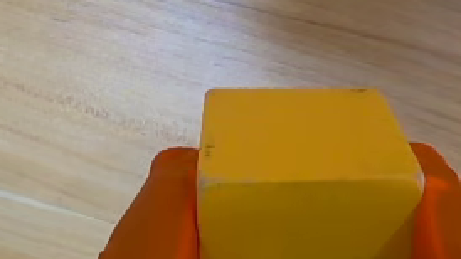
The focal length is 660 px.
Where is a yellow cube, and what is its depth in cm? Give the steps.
Pixel: (308, 174)
Edges: (197, 210), (413, 210)
Size in pixels = 413 − 197 = 216 px
True size ≈ 3.9 cm
Distance from the camera = focal length × true size ÷ size in pixels = 660 × 3.9 ÷ 216 = 11.9 cm
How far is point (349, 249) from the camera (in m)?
0.12
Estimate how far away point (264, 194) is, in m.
0.12
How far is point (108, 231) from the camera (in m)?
0.26
